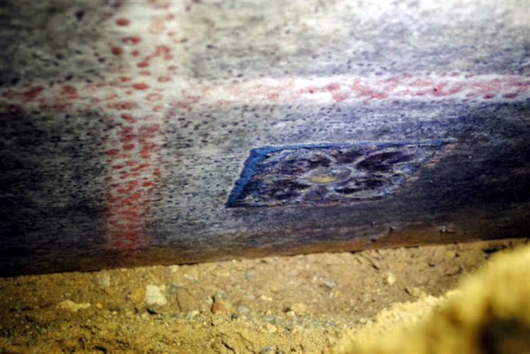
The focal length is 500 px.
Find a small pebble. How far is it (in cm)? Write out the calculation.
Position in the image: (72, 306)
Endpoints: (57, 305), (89, 306)
Size in pixels = sqrt((89 - 57)**2 + (306 - 305)**2) = 32 px
Actual size ~ 1.7 cm
Distance = focal length * actual size / size in pixels = 500 * 1.7 / 32 = 26.6 cm
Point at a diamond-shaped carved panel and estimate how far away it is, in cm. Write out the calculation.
Position in the image: (328, 173)
Endpoints: (235, 185), (449, 140)
Size in pixels = sqrt((449 - 235)**2 + (185 - 140)**2) = 219 px
Actual size ~ 9.0 cm
Distance = focal length * actual size / size in pixels = 500 * 9.0 / 219 = 20.5 cm
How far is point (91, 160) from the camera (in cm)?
17.9
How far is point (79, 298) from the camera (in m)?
0.261
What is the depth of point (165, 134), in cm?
17.3
